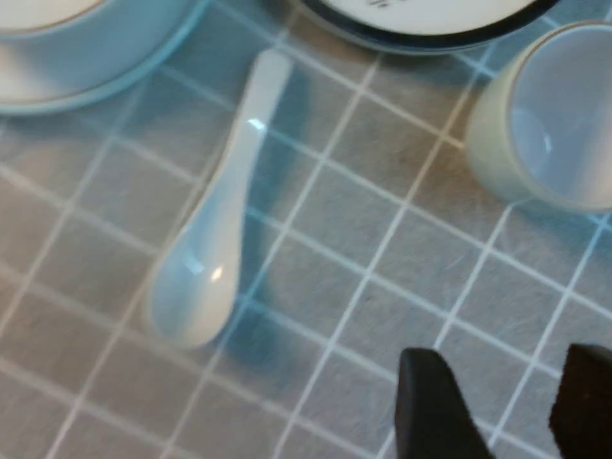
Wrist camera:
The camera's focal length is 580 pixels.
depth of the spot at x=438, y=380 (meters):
0.102
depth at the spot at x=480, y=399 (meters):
0.294
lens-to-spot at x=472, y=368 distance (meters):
0.294
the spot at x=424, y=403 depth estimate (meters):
0.094
